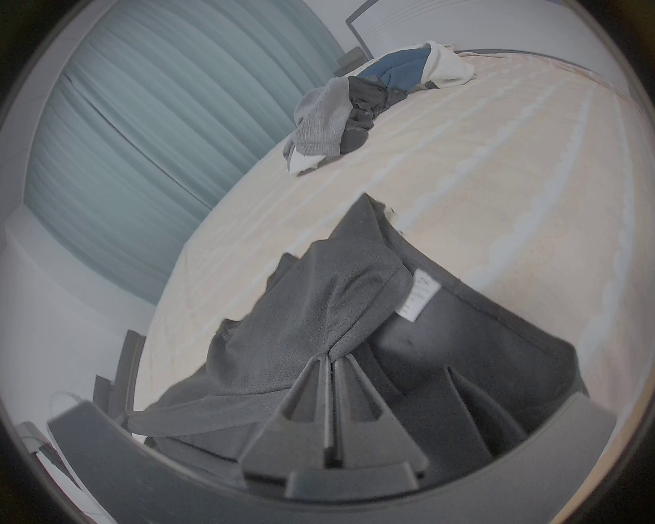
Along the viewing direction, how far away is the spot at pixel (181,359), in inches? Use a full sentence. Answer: The camera is separated from the spot at pixel (181,359) by 9.9 inches.
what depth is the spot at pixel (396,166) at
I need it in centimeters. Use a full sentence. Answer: The spot at pixel (396,166) sits 18.2 centimeters from the camera.
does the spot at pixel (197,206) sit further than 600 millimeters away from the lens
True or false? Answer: true
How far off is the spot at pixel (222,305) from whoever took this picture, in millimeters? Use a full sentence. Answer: The distance from the camera to the spot at pixel (222,305) is 248 millimeters.
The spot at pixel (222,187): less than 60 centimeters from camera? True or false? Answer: false
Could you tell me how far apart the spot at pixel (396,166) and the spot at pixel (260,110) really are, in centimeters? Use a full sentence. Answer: The direct distance between the spot at pixel (396,166) and the spot at pixel (260,110) works out to 148.0 centimeters.
